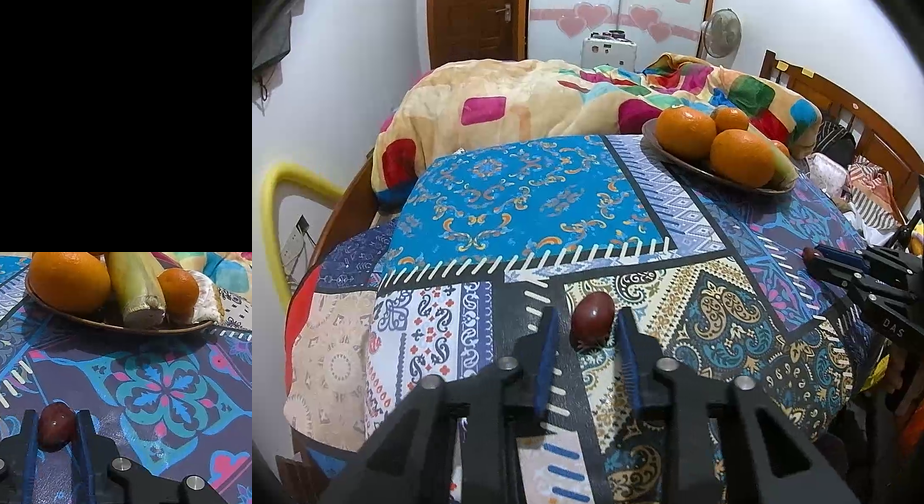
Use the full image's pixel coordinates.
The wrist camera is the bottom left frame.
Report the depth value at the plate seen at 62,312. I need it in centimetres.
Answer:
approximately 16.2 cm
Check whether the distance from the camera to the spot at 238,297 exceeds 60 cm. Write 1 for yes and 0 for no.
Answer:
0
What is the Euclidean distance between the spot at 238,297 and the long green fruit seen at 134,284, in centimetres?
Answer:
approximately 19.6 cm
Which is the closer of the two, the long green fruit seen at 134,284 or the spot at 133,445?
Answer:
the spot at 133,445
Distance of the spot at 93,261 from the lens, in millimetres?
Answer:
approximately 154 mm
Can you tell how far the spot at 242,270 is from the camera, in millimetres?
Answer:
approximately 497 mm
